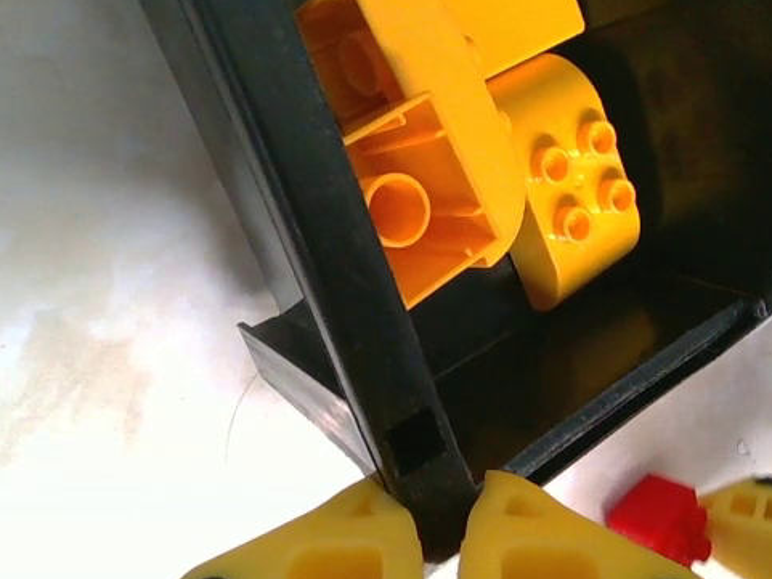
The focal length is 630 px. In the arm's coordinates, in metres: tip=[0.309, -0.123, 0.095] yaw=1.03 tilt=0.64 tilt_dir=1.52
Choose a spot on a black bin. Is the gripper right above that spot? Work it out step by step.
Black bin: pixel (459, 398)
Going straight down, the gripper lands at: (280, 382)
Offset right in the image ≈ 0.035 m
Offset up in the image ≈ -0.002 m
Image right, in the arm's axes = (cos(yaw), sin(yaw)) = (cos(1.03), sin(1.03)) = (0.515, 0.857)
Image up, in the arm's axes = (-sin(yaw), cos(yaw)) = (-0.857, 0.515)
Move = offset right * image right + offset up * image up = 0.035 * (0.515, 0.857) + (-0.002) * (-0.857, 0.515) = (0.020, 0.029) m
Goal = tip + move = (0.309, -0.123) + (0.020, 0.029) = (0.329, -0.094) m
Length of the move = sqrt(0.020^2 + 0.029^2) = 0.035 m
Lined up (within 0.02 m)? 0.035 >= 0.02, so no
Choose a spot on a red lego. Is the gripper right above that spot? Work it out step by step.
Red lego: pixel (660, 514)
Going straight down, the gripper lands at: (280, 382)
Offset right in the image ≈ 0.138 m
Offset up in the image ≈ -0.073 m
Image right, in the arm's axes = (cos(yaw), sin(yaw)) = (cos(1.03), sin(1.03)) = (0.515, 0.857)
Image up, in the arm's axes = (-sin(yaw), cos(yaw)) = (-0.857, 0.515)
Move = offset right * image right + offset up * image up = 0.138 * (0.515, 0.857) + (-0.073) * (-0.857, 0.515) = (0.134, 0.081) m
Goal = tip + move = (0.309, -0.123) + (0.134, 0.081) = (0.443, -0.042) m
Length of the move = sqrt(0.134^2 + 0.081^2) = 0.157 m
Lined up (within 0.02 m)? 0.157 >= 0.02, so no
